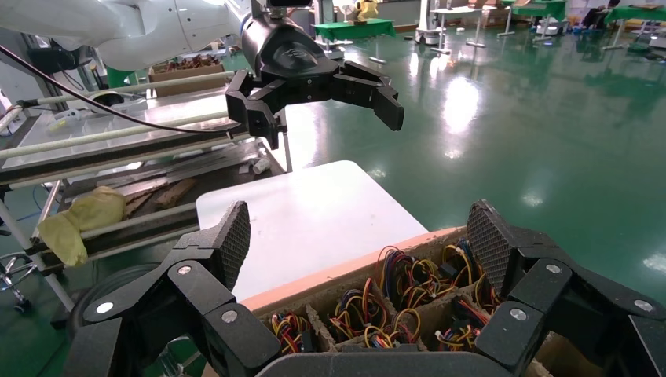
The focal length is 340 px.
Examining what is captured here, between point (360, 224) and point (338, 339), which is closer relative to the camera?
point (338, 339)

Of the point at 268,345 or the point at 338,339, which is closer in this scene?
the point at 268,345

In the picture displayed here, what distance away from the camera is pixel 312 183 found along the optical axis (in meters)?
1.158

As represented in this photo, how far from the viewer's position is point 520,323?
7.6 centimetres

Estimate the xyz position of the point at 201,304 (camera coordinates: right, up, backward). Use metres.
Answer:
(-0.033, -0.028, -0.085)

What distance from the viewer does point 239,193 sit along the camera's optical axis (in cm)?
114.4

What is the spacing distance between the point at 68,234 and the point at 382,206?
1.249m

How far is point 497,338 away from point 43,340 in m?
2.070

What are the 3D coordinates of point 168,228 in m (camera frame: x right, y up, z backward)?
(-0.755, -0.162, -1.545)

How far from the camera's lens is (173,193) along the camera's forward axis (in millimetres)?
1635

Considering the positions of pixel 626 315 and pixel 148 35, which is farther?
pixel 148 35

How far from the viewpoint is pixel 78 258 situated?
1346 millimetres

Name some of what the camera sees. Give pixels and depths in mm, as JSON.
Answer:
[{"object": "white table", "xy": [314, 212], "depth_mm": 1017}]

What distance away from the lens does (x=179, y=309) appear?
9.7cm

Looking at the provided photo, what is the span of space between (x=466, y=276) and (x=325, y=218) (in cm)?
57.1

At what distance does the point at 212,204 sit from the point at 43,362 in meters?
1.126

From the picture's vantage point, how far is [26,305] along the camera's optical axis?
1.672 meters

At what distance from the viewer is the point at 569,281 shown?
0.094m
